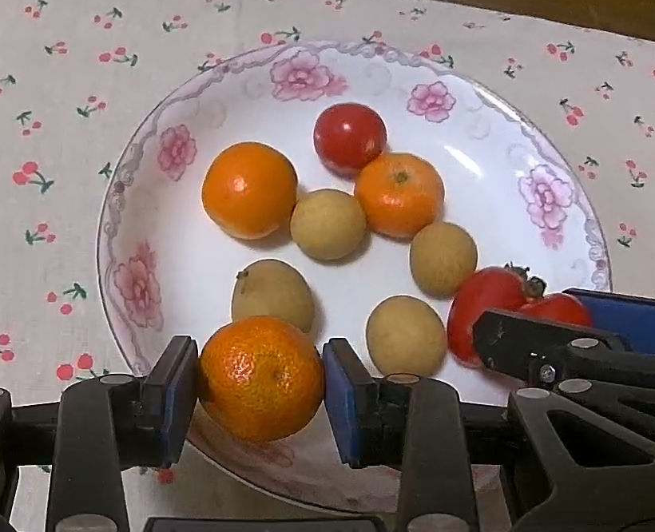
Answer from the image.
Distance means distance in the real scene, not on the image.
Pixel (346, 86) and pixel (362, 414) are 17.4 cm apart.
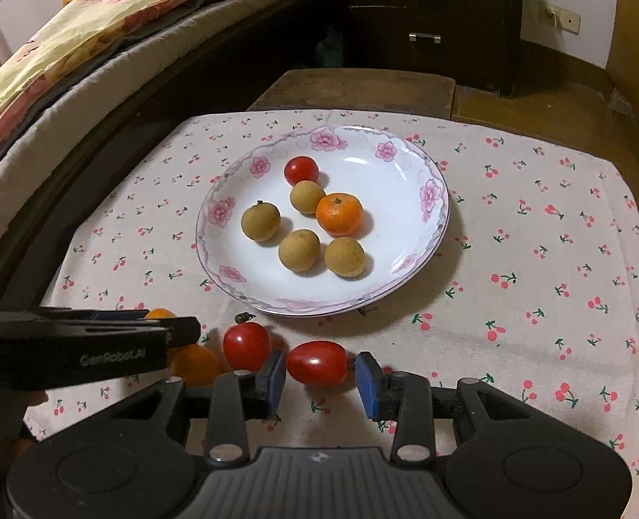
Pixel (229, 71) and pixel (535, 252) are 57.0 cm apart.
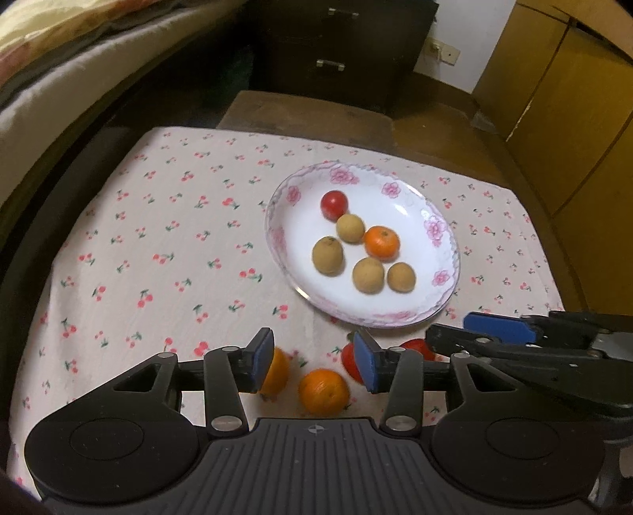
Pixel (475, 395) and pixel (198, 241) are 25.2 cm apart.
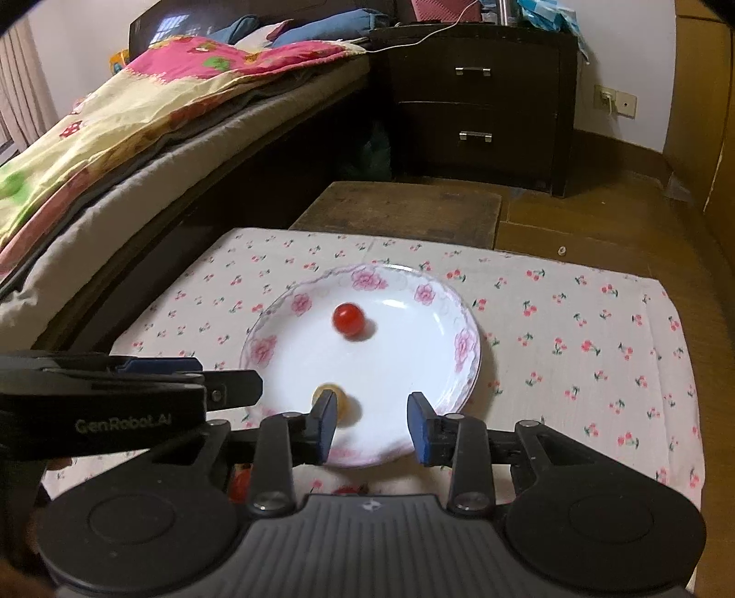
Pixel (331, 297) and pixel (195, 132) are 35.6 cm apart.
